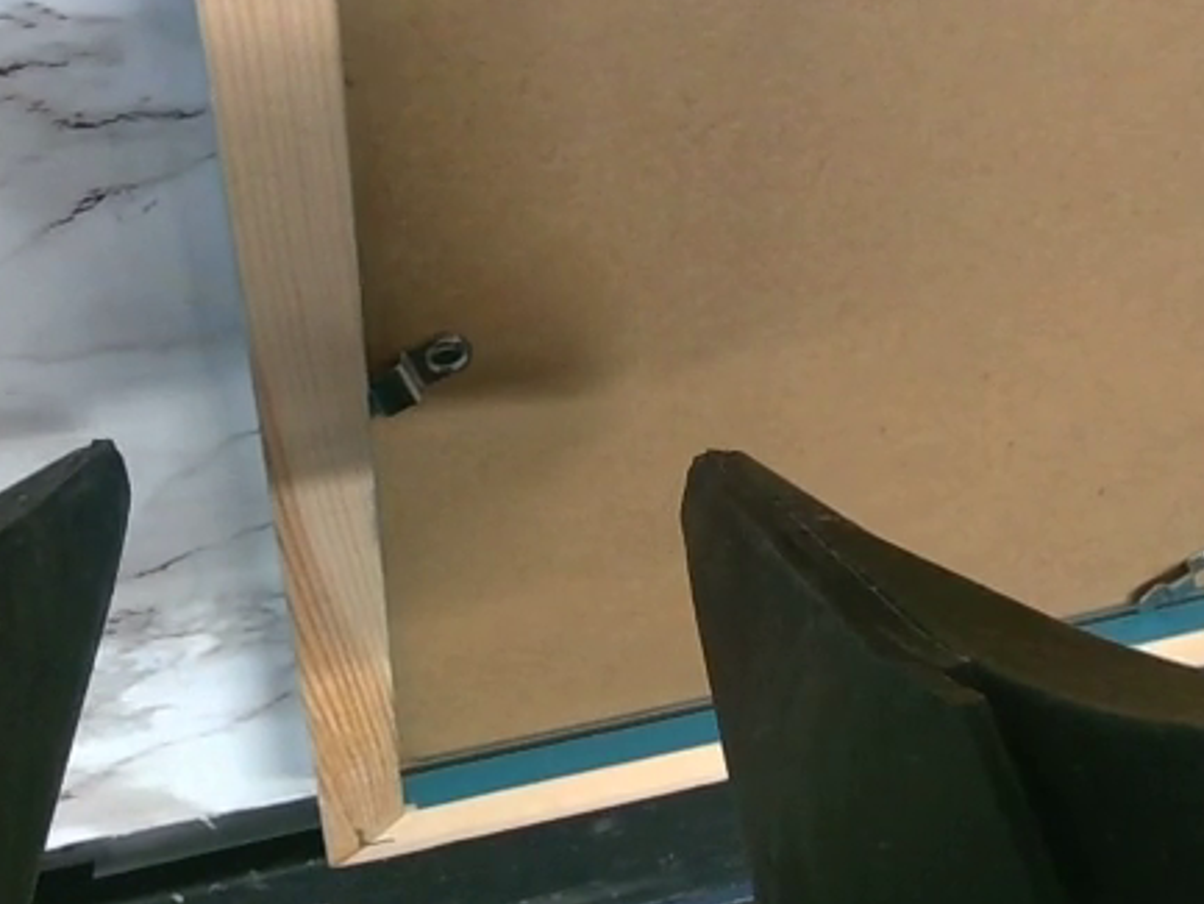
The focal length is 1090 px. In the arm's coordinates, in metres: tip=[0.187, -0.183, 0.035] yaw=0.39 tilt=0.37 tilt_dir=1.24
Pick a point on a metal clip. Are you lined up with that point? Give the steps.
Metal clip: at (440, 357)
Going straight down, the gripper lands at: (391, 418)
Error right in the image ≈ 0.008 m
Error up in the image ≈ 0.009 m
Image right, in the arm's axes = (cos(yaw), sin(yaw)) = (cos(0.39), sin(0.39)) = (0.925, 0.380)
Image up, in the arm's axes = (-sin(yaw), cos(yaw)) = (-0.380, 0.925)
Move = error right × image right + error up × image up = 0.008 × (0.925, 0.380) + 0.009 × (-0.380, 0.925) = (0.004, 0.011) m
New position = tip + move = (0.187, -0.183) + (0.004, 0.011) = (0.191, -0.172) m
Distance to move = √(0.004² + 0.011²) = 0.012 m
Lined up (within 0.02 m)? 0.012 < 0.02, so yes
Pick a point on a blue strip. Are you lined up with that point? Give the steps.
Blue strip: at (652, 738)
Going straight down, the gripper lands at: (391, 418)
Error right in the image ≈ 0.049 m
Error up in the image ≈ -0.093 m
Image right, in the arm's axes = (cos(yaw), sin(yaw)) = (cos(0.39), sin(0.39)) = (0.925, 0.380)
Image up, in the arm's axes = (-sin(yaw), cos(yaw)) = (-0.380, 0.925)
Move = error right × image right + error up × image up = 0.049 × (0.925, 0.380) + (-0.093) × (-0.380, 0.925) = (0.081, -0.067) m
New position = tip + move = (0.187, -0.183) + (0.081, -0.067) = (0.268, -0.250) m
Distance to move = √(0.081² + (-0.067)²) = 0.105 m
Lined up (within 0.02 m)? 0.105 ≥ 0.02, so no
